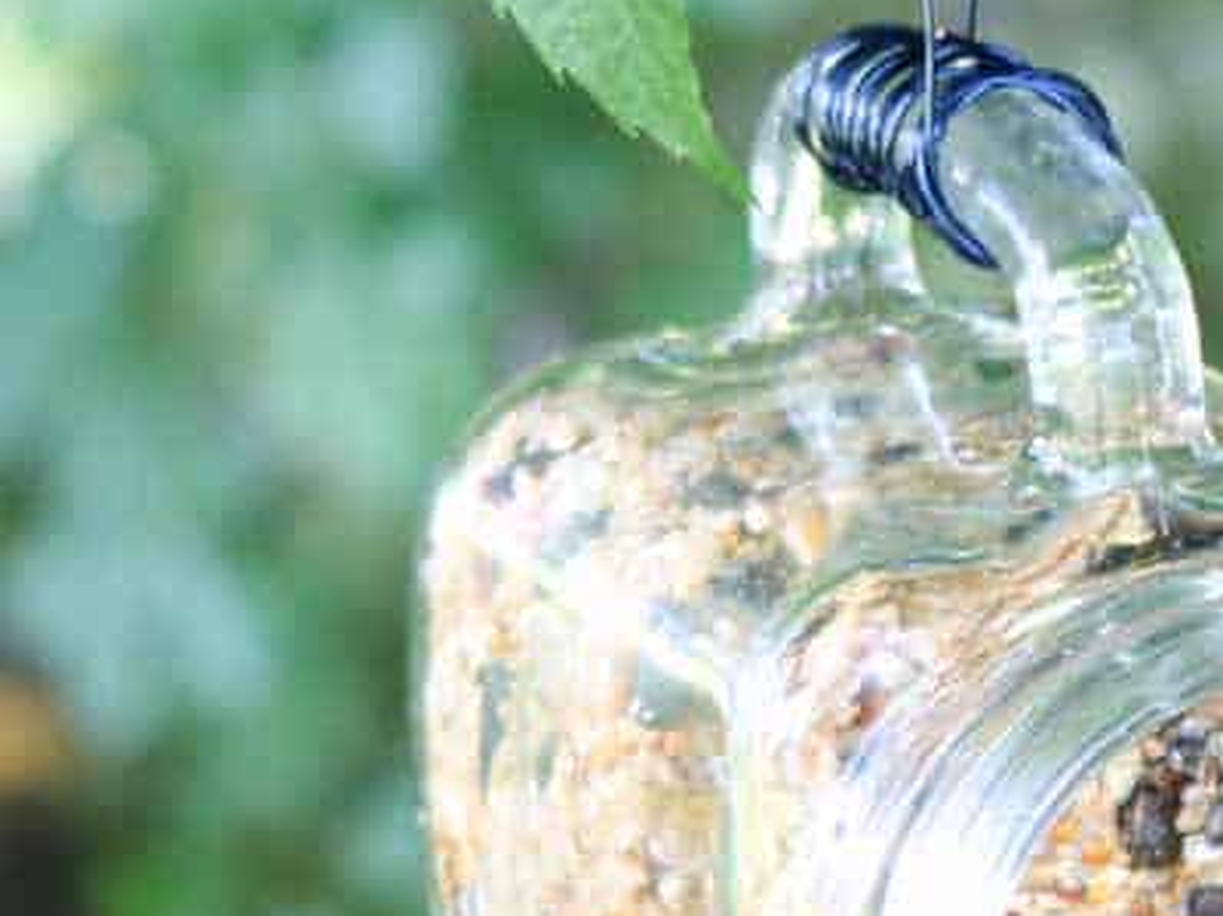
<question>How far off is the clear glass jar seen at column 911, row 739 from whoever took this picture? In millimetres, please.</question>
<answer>That's 421 millimeters.</answer>
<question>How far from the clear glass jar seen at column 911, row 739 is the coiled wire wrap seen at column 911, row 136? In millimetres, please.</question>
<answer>My estimate is 55 millimeters.</answer>
